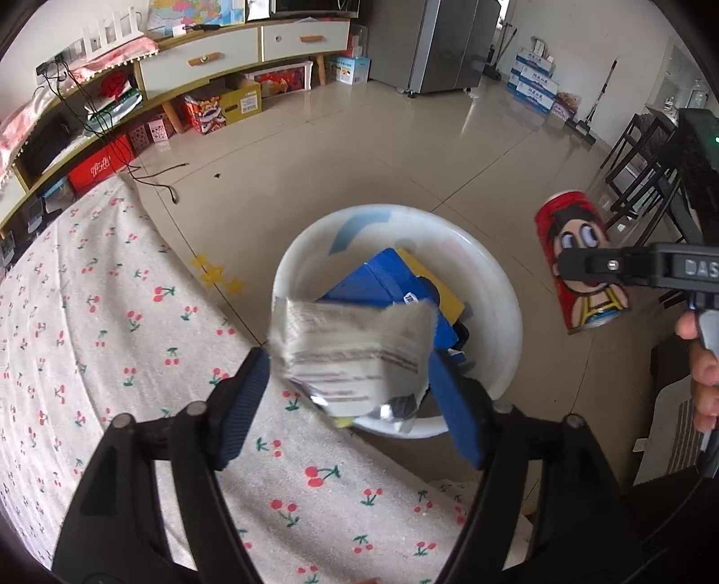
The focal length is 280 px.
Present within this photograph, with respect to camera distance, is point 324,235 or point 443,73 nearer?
point 324,235

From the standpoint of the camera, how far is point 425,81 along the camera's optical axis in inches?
42.77

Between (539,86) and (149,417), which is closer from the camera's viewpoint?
(149,417)

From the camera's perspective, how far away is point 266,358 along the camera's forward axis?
0.108 meters

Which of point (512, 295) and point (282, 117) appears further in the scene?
point (282, 117)

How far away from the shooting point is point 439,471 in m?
0.376

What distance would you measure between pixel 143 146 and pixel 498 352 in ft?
4.124

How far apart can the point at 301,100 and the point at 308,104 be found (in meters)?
0.055

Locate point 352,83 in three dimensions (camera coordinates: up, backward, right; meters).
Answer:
(1.069, -1.205, 0.021)

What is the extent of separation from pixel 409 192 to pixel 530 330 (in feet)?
1.577

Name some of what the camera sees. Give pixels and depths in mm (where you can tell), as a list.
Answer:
- cherry-print bench (113, 315): 144 mm
- blue box (382, 283): 202 mm
- white basin (503, 288): 207 mm
- white wrapper (355, 355)

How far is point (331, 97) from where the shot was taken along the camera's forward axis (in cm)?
107.3

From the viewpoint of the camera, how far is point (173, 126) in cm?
79.8

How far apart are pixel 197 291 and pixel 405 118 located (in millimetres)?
1149

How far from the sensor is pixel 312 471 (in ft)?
0.390

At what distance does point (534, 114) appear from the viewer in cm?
159.7

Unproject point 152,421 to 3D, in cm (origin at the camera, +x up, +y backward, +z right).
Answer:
(-4.5, -6.5, -6.4)

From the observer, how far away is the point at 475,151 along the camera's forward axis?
3.069 ft
